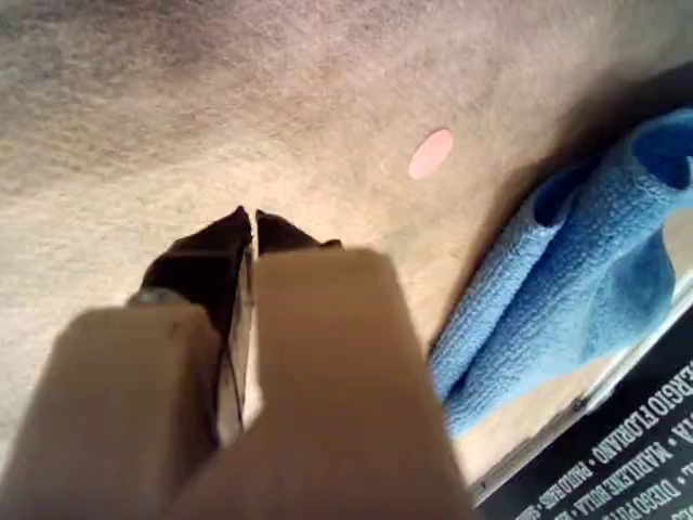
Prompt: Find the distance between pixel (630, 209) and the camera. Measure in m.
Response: 0.133 m.

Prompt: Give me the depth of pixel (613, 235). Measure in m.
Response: 0.138 m.

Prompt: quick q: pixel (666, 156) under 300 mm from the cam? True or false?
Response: True.

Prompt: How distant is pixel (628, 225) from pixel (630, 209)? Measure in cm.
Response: 0.4 cm.

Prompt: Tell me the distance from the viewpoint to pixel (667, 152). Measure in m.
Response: 0.141 m.

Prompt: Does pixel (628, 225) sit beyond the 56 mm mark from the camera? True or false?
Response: True.

